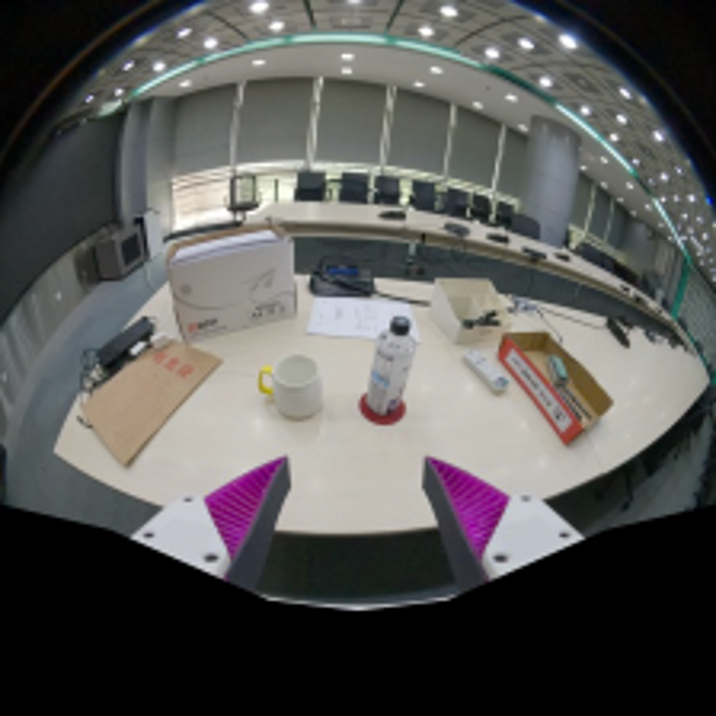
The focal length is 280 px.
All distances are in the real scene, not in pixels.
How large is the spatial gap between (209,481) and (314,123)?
539.8cm

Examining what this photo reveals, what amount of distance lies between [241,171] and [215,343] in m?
4.87

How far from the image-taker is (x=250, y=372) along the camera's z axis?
57.6 centimetres

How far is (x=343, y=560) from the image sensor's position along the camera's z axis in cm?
89.0

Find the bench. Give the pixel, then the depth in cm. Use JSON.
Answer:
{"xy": [353, 449], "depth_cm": 46.2}

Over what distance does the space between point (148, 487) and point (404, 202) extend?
18.762 feet

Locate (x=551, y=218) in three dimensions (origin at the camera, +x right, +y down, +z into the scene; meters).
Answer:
(3.207, -2.302, 3.381)

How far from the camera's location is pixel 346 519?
36.1 centimetres

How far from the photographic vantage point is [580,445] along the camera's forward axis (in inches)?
18.80

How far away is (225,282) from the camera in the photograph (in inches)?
23.06

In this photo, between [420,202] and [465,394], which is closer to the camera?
[465,394]

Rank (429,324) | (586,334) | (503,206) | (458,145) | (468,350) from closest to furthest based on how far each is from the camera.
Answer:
1. (468,350)
2. (429,324)
3. (586,334)
4. (458,145)
5. (503,206)

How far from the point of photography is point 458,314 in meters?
0.81

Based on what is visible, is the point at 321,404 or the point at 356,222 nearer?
the point at 321,404

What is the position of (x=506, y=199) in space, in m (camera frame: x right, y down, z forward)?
(3.508, -3.744, 5.186)

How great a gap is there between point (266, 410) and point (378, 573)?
34.44 inches

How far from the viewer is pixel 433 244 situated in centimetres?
193.2

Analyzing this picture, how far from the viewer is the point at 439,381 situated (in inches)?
24.12
